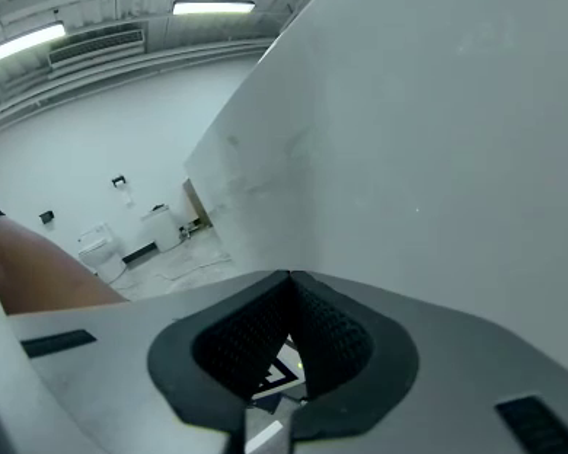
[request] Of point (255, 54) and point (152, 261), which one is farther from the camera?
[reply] point (255, 54)
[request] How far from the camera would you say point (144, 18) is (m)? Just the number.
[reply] 1.6
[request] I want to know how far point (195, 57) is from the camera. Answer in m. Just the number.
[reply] 2.8
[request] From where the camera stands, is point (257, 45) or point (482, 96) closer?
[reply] point (482, 96)
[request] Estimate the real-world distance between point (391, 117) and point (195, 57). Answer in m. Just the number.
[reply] 4.2
